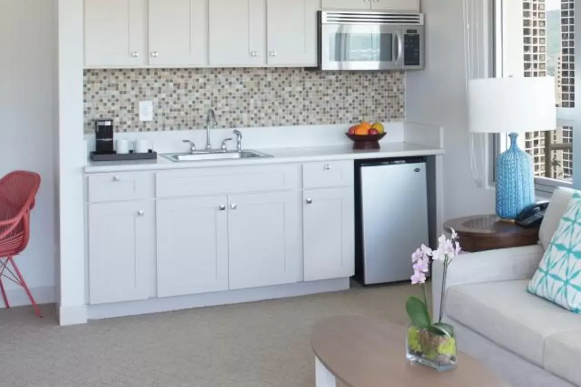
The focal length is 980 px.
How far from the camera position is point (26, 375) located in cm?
489

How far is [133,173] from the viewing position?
599cm

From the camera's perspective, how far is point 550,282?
3906 millimetres

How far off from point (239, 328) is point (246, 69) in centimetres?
199

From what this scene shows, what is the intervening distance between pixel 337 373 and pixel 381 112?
4.16 meters

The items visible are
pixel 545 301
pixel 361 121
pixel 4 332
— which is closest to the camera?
pixel 545 301

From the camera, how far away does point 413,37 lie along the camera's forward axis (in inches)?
266

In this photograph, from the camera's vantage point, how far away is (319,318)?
5.69 m

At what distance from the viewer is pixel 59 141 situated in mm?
5915

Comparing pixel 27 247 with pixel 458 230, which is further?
pixel 27 247

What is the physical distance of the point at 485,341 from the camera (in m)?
3.98

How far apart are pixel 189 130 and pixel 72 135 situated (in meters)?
1.01

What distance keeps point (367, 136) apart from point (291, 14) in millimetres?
939

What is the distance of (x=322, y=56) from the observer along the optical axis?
6670 millimetres

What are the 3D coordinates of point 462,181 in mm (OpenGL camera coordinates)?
(1131, 84, -6378)

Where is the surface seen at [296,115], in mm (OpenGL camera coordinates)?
(51, 543, -6980)

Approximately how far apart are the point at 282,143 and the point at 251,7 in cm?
98

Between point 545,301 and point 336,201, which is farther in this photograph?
point 336,201

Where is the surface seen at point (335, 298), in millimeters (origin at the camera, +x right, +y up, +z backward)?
(291, -676, -6308)

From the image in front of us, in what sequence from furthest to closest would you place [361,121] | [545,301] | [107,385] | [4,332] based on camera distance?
[361,121], [4,332], [107,385], [545,301]

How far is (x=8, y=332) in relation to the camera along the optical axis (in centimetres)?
579

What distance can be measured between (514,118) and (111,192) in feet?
8.00

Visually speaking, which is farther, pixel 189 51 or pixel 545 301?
pixel 189 51
